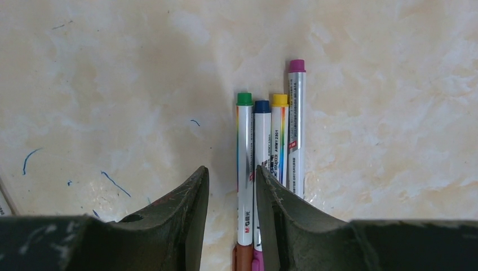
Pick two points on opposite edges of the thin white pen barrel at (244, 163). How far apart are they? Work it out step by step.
True size ≈ 9.1 cm
Edge pixels: (244, 106), (246, 245)
Size in pixels = √((246 - 244)² + (245 - 106)²) = 139 px
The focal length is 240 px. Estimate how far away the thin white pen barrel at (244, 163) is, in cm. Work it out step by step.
Distance = focal length × true size / size in pixels = 240 × 9.1 / 139 = 15.7 cm
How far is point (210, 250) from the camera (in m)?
0.17
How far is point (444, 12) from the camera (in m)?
0.16
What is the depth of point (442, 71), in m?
0.16
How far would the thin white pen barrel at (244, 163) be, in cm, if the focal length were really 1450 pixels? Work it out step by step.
Distance = focal length × true size / size in pixels = 1450 × 9.1 / 139 = 94.9 cm
